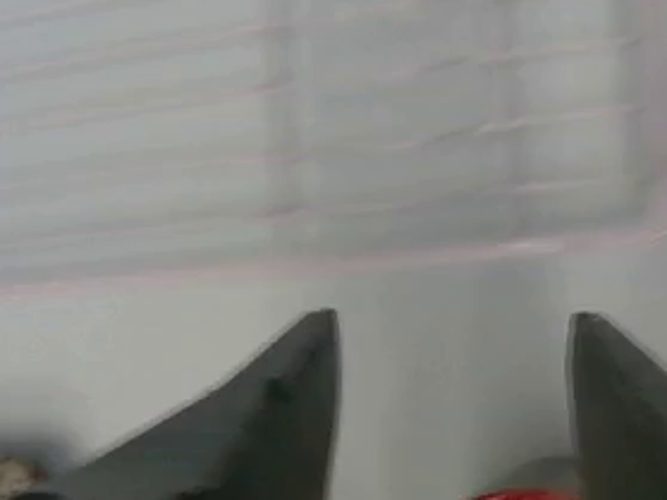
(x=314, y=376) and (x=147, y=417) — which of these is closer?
(x=314, y=376)

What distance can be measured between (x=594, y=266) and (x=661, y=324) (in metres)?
0.038

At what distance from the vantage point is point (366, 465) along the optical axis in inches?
16.92

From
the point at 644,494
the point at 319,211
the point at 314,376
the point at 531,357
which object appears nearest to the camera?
the point at 644,494

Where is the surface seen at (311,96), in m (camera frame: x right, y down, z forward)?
(-0.009, -0.076, 0.466)

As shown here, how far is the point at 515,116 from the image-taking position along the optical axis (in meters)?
0.426

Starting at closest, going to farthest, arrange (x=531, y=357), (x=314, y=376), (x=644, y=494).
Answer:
(x=644, y=494)
(x=314, y=376)
(x=531, y=357)

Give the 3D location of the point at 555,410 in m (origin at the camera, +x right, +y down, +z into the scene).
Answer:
(0.097, 0.069, 0.401)

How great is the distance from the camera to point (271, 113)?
473 mm

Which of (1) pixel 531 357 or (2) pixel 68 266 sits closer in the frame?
(1) pixel 531 357

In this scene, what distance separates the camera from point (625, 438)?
0.100 metres

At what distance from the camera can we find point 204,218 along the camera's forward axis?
0.479 metres

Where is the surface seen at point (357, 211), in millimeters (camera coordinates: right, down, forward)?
(13, -19, 449)

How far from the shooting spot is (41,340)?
0.503m

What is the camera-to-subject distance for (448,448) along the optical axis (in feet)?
1.367

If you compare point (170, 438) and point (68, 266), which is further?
point (68, 266)

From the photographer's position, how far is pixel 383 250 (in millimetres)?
441

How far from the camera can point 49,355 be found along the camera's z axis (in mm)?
501

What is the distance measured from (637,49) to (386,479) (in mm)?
225

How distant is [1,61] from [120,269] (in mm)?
143

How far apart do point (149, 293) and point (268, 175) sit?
84 mm

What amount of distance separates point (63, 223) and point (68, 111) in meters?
0.061

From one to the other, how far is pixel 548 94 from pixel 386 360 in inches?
5.63
